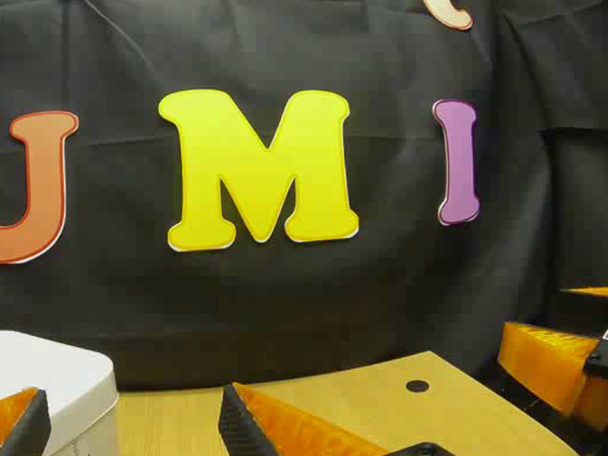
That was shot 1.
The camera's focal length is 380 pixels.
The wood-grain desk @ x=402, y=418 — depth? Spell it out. Sixty-two centimetres.
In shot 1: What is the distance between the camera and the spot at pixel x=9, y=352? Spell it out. Twenty-six centimetres.
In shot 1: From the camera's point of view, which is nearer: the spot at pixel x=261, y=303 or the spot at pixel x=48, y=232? The spot at pixel x=48, y=232.
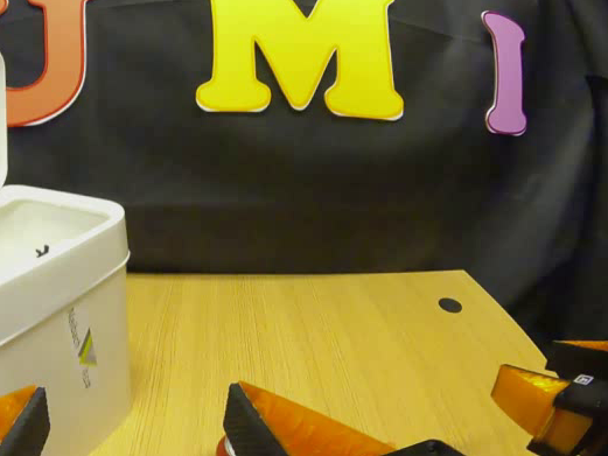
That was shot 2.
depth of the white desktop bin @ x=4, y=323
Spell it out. Fifteen centimetres.
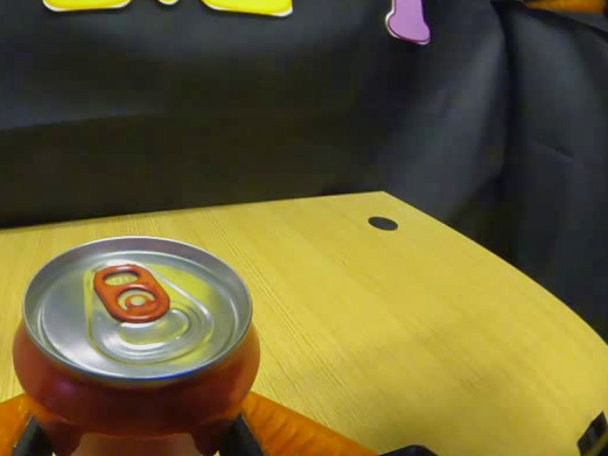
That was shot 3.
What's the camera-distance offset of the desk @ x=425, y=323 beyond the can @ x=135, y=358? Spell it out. Thirty-five centimetres.
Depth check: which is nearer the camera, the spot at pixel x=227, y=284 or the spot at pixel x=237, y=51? The spot at pixel x=227, y=284.
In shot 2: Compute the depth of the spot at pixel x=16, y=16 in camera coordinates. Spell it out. Thirty-seven centimetres.
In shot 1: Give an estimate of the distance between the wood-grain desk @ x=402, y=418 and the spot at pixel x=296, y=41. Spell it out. Eighty-three centimetres.
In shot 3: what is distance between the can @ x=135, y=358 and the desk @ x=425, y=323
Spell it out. Forty-one centimetres.
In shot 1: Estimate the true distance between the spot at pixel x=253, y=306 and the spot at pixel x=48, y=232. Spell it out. Thirty-eight centimetres.
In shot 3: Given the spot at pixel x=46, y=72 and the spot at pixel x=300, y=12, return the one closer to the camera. The spot at pixel x=46, y=72.
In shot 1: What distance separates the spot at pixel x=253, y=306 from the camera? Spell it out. Sixty-four centimetres.
